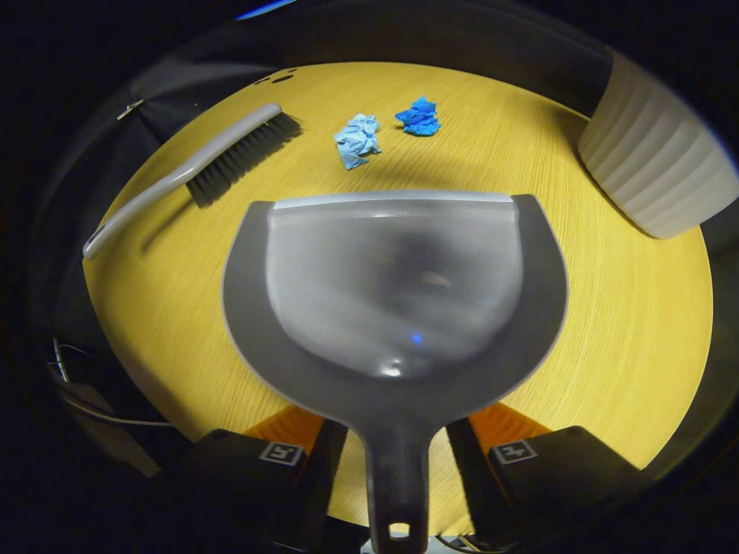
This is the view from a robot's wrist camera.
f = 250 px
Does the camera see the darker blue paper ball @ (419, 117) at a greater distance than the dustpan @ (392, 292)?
Yes.
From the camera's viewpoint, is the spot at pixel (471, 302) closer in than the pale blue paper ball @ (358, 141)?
Yes.
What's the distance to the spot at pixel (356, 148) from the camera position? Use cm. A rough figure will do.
Around 19 cm.
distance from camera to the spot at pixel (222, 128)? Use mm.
Around 285 mm.
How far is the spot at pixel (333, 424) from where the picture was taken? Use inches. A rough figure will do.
Around 4 in.
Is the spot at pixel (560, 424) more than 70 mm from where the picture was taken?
Yes.
